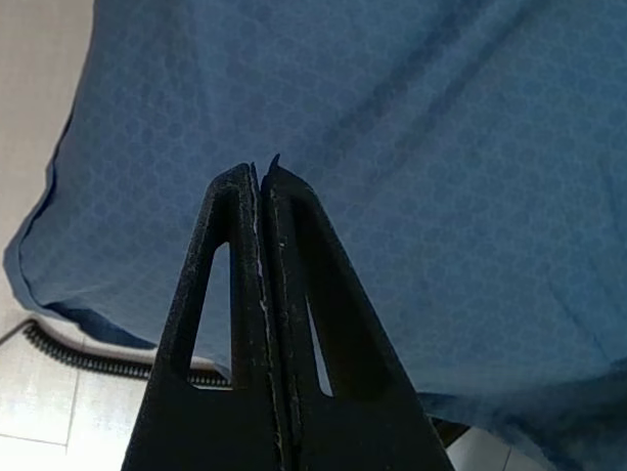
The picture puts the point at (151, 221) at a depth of 278 millimetres.
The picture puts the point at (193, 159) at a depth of 266 millimetres.
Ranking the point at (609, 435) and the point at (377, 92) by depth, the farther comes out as the point at (609, 435).
